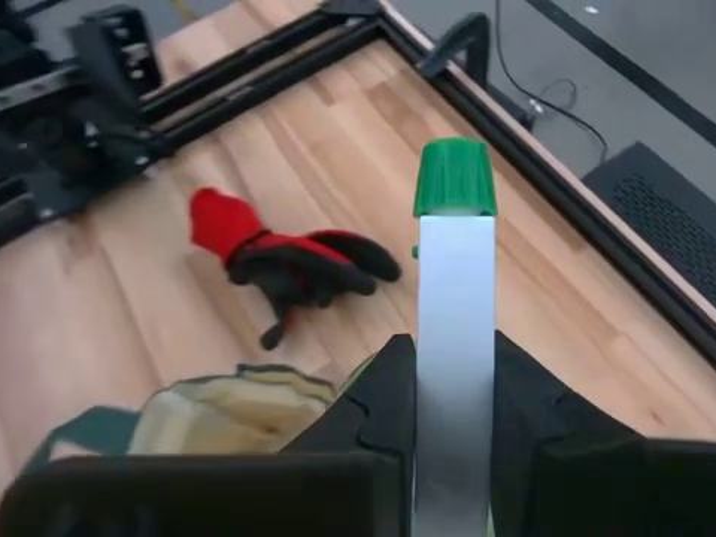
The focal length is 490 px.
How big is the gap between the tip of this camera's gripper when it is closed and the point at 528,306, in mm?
332

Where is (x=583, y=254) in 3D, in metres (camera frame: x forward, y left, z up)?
(0.425, -0.206, 0.013)

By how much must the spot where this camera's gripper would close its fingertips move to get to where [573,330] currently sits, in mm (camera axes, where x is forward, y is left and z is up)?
(290, -165, -34)

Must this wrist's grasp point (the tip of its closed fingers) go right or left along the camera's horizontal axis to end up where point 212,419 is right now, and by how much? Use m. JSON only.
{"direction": "left", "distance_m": 0.100}

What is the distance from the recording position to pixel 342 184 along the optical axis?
500mm

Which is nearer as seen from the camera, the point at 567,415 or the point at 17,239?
the point at 567,415

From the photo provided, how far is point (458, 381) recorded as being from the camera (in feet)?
0.276

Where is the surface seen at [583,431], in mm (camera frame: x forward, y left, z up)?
(61, -30, -21)

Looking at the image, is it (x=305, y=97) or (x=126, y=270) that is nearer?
(x=126, y=270)

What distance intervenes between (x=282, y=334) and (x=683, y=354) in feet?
1.089

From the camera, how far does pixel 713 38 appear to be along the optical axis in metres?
1.571

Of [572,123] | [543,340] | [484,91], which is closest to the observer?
[543,340]

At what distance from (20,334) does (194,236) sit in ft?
0.657

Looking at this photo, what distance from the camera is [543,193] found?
0.453m

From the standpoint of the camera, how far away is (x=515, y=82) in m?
1.628

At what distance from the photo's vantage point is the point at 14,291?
0.504 meters

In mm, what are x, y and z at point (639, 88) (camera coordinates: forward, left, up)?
(1534, -935, 598)

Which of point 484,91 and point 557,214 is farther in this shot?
point 484,91

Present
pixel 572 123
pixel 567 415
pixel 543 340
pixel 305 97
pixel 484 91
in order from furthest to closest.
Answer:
pixel 572 123, pixel 305 97, pixel 484 91, pixel 543 340, pixel 567 415

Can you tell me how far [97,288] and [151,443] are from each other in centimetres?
26.8

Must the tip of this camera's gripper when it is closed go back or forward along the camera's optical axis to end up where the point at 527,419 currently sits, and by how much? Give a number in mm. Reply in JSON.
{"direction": "back", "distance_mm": 43}

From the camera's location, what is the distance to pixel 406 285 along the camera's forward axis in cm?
44.0

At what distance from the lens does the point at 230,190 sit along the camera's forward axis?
0.518 m

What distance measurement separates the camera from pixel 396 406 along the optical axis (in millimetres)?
69

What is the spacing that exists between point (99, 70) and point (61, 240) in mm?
282

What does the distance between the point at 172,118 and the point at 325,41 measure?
0.656ft

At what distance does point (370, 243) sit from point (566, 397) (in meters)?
0.342
